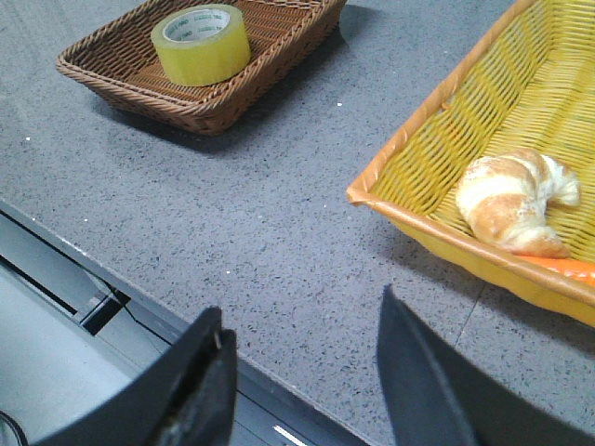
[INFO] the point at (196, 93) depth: 54.1 cm
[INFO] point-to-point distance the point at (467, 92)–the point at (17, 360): 125.1 cm
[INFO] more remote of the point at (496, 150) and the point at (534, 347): The point at (496, 150)
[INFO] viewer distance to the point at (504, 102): 44.8 cm
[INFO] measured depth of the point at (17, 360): 117.9 cm
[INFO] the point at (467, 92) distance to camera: 41.7 cm
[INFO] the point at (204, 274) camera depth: 37.7 cm
